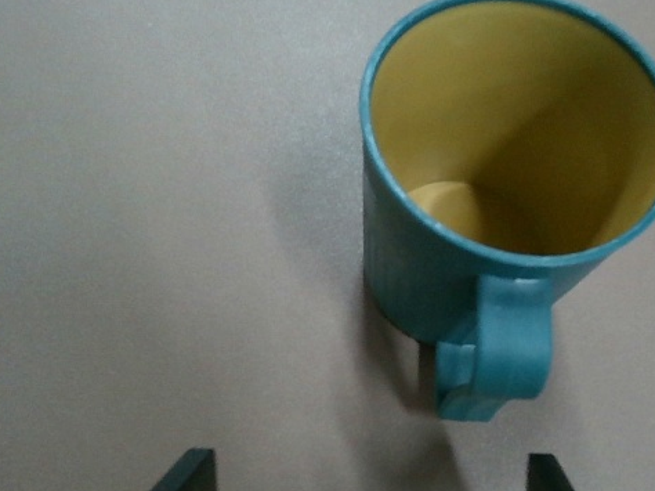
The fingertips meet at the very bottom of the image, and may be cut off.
- how far is the cup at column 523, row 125 off the gripper centerline, left or right? Answer in millimeters. Answer in JSON. Positive means right.
- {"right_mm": 52}
- Determine the left-right offset of the handle from the fingertips. Answer in millimeters. Answer in JSON. Use signs: + is right.
- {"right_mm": 30}
- What's the along-axis gap between the gripper tips and the cup? Answer in millimeters. Answer in JSON.
- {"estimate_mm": 37}
- Point the gripper at the cup: going by the camera picture, up or down? Answer in JSON.
- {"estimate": "up"}
